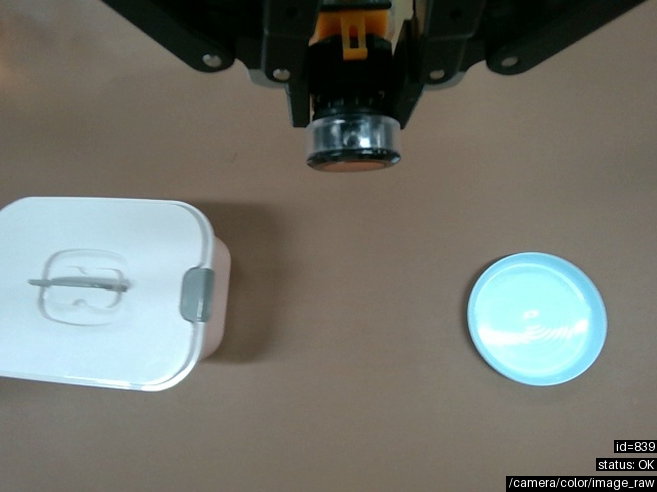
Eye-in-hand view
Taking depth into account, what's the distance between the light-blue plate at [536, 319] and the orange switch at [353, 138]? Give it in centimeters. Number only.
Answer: 54.4
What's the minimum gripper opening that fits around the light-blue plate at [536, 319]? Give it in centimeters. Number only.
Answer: 18.9
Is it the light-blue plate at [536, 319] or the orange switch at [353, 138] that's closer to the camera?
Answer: orange switch
